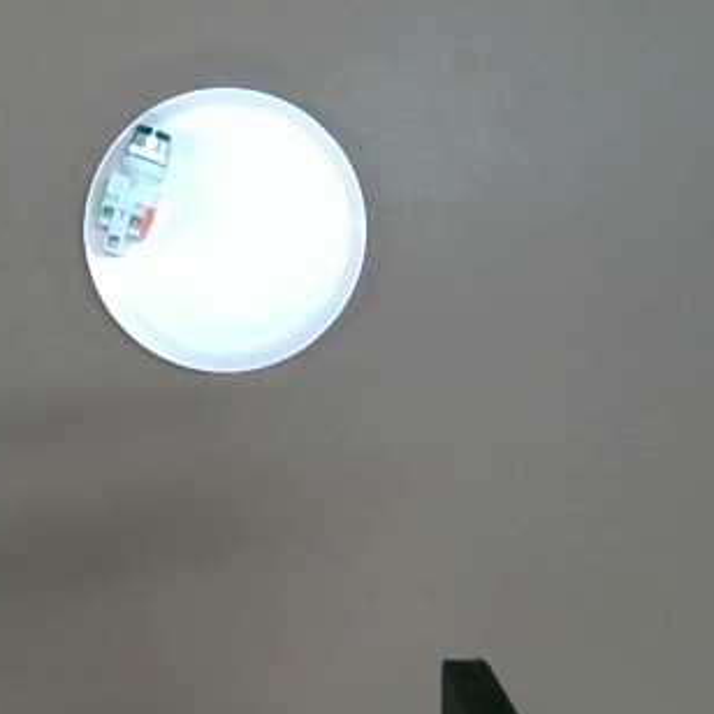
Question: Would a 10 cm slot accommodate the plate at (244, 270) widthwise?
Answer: No.

